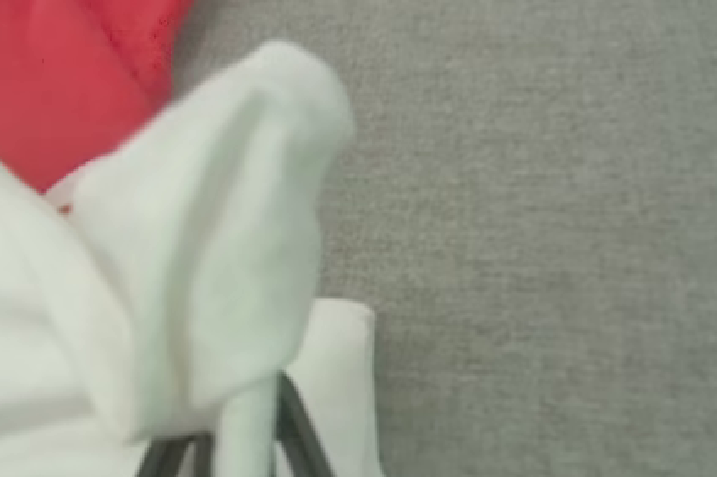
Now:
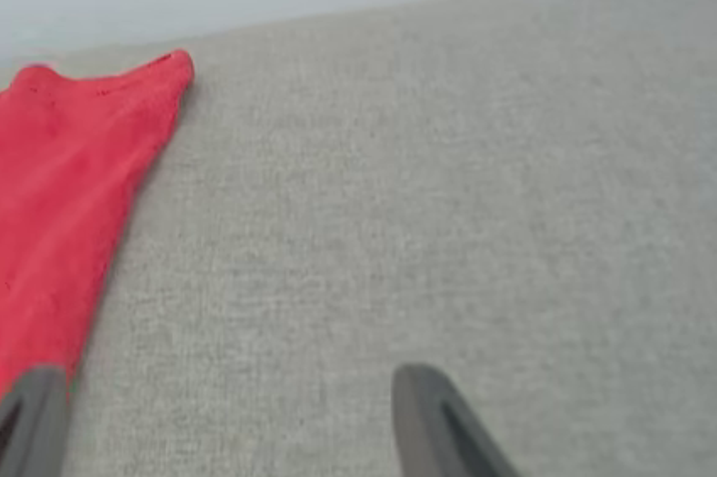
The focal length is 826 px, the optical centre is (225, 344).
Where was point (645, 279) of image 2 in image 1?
out of view
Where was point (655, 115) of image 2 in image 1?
out of view
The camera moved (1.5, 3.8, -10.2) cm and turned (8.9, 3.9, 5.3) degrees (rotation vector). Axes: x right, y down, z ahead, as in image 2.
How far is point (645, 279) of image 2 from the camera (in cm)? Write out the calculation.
Same point in image 1: out of view, so can't triangulate
Depth ≈ 22.4 cm
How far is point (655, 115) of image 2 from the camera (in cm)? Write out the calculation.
Same point in image 1: out of view, so can't triangulate
Depth ≈ 27.3 cm
